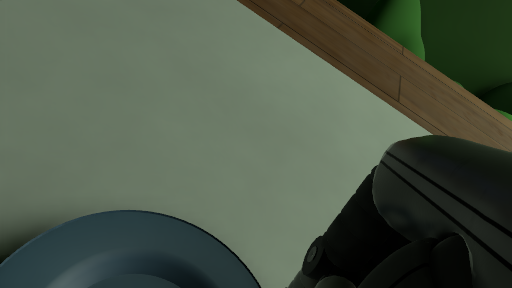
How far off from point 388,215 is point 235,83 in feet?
1.07

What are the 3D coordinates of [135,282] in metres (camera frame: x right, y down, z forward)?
(-0.069, 0.079, 0.222)

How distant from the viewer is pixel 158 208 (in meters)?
0.27

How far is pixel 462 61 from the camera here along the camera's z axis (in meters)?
1.69

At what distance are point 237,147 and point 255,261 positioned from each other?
0.357ft

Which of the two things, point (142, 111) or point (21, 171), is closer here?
point (21, 171)

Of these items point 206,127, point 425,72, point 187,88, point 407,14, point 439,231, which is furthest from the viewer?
point 407,14

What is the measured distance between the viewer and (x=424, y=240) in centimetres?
7.8

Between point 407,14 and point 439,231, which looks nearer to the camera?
point 439,231

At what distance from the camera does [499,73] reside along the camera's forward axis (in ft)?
5.48

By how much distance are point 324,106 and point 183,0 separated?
0.22m

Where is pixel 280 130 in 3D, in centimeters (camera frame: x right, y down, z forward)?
(2.5, -1.4, 39.7)

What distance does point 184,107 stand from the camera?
0.35 m

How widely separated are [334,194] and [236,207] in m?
0.11

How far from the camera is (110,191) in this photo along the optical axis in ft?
0.85

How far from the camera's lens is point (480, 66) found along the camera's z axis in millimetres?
1680

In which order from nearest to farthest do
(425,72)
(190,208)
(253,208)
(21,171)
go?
1. (21,171)
2. (190,208)
3. (253,208)
4. (425,72)

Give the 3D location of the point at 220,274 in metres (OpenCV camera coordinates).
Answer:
(-0.022, 0.080, 0.238)

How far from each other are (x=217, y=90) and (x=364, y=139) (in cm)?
19.0

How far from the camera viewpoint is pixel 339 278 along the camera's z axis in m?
0.12

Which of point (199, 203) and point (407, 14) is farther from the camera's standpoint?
point (407, 14)

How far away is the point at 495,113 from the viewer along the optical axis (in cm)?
82.6
